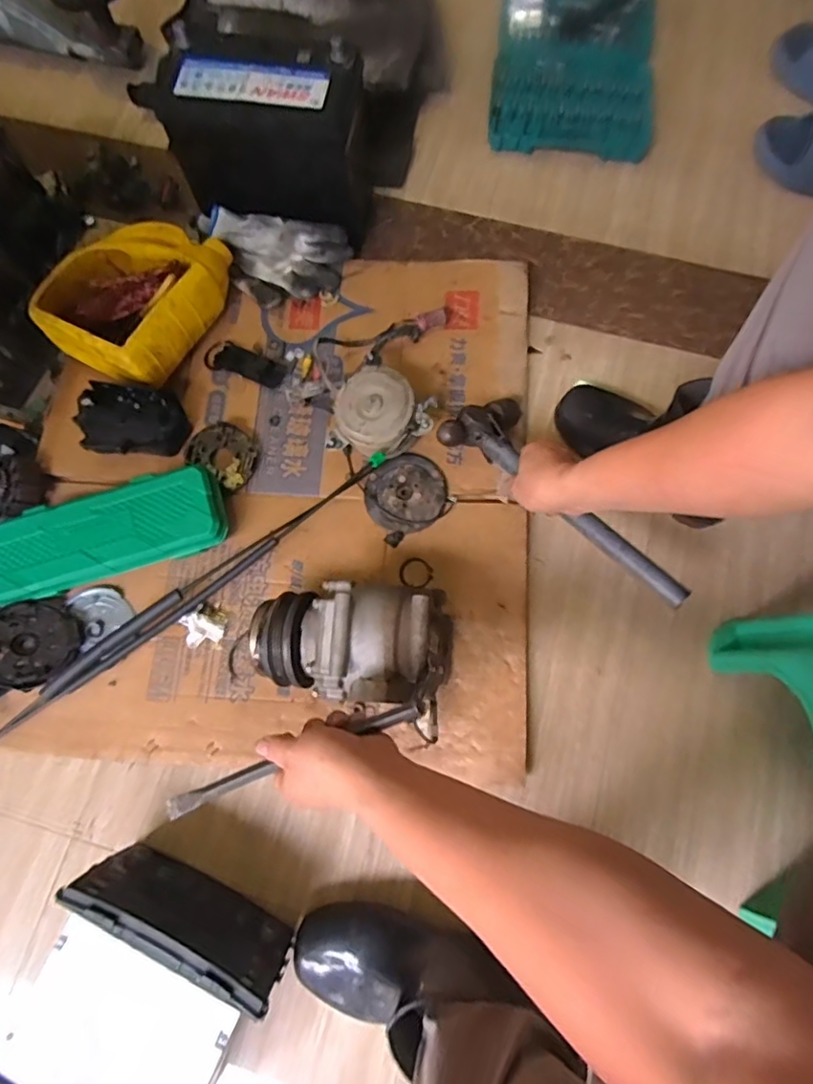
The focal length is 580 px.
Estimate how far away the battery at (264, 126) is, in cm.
76.5
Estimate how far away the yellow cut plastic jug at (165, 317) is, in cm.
76.4
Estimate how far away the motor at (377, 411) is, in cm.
72.9
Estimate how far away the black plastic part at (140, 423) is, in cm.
72.8
